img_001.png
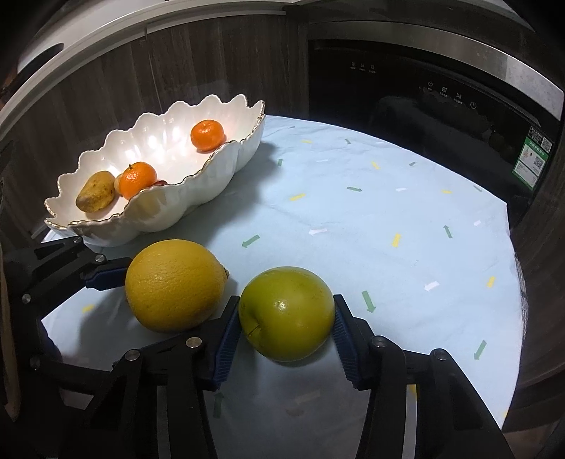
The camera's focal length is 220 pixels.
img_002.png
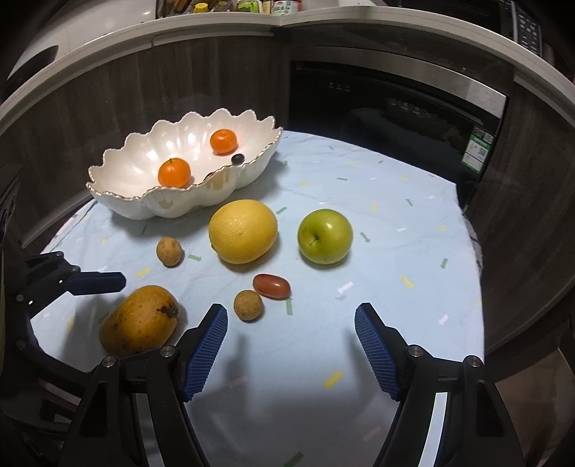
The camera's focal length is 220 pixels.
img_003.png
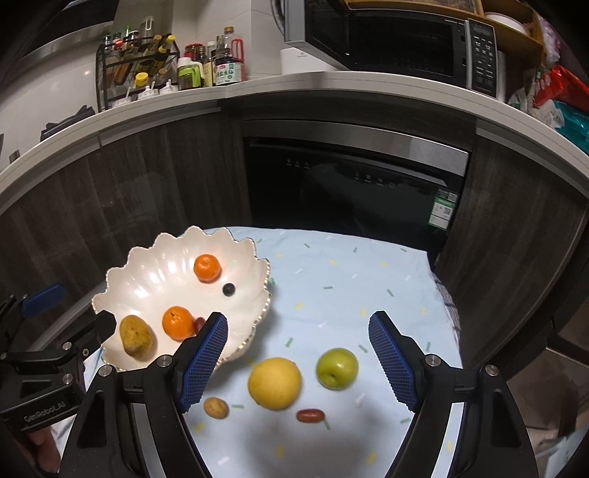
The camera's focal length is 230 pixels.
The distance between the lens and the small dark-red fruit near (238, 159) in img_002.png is 30.3 cm.
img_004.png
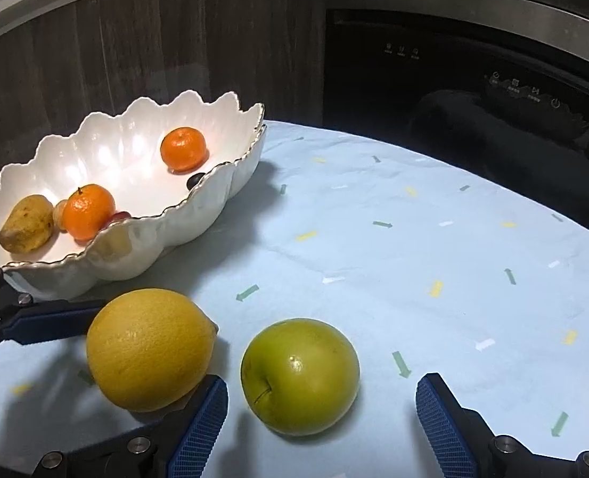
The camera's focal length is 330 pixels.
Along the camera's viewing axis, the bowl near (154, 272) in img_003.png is 34.3 cm out.
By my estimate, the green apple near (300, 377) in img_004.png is 10.5 cm from the camera.
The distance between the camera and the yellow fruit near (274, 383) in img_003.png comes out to 19.6 cm.
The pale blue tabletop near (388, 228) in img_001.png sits 16.6 cm from the camera.
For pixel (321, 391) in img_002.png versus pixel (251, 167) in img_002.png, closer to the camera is pixel (321, 391) in img_002.png.
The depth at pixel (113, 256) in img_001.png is 16.3 cm.
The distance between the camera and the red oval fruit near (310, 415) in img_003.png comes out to 19.4 cm.
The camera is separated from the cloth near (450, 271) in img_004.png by 19.8 cm.
